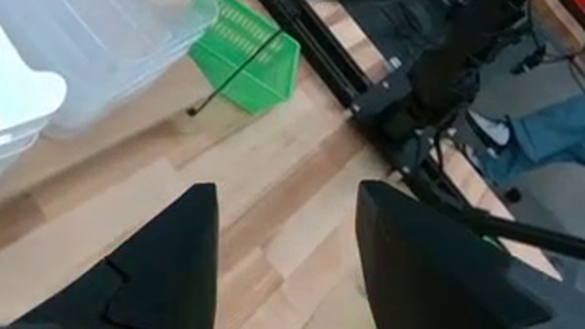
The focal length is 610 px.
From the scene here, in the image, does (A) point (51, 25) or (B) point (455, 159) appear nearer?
(A) point (51, 25)

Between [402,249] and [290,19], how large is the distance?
82.3 cm

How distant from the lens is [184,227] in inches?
3.39

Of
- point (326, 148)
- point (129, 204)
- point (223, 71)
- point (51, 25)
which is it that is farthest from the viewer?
point (326, 148)

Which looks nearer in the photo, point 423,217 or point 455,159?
point 423,217

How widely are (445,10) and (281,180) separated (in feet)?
9.171

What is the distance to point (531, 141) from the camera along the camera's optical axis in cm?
245.5

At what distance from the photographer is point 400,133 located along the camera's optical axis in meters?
0.867

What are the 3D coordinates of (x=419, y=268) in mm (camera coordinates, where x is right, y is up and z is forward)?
(16, -13, 82)

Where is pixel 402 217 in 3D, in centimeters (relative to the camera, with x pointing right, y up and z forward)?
(1.6, -0.8, 9.2)

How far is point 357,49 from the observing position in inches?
38.25

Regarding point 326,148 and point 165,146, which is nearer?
point 165,146

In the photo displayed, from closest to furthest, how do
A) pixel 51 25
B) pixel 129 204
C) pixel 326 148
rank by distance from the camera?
1. pixel 51 25
2. pixel 129 204
3. pixel 326 148

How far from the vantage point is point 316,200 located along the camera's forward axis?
2.422 ft

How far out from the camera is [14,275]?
18.05 inches

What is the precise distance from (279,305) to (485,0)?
38.2 centimetres

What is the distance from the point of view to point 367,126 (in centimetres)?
86.9

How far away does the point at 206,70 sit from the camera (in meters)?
0.661

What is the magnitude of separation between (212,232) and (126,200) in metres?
0.492

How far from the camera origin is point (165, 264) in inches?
2.90

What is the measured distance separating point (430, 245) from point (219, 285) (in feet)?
1.715

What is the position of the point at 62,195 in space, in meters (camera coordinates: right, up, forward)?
(-0.201, -0.027, 0.516)

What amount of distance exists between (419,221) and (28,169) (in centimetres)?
42.9
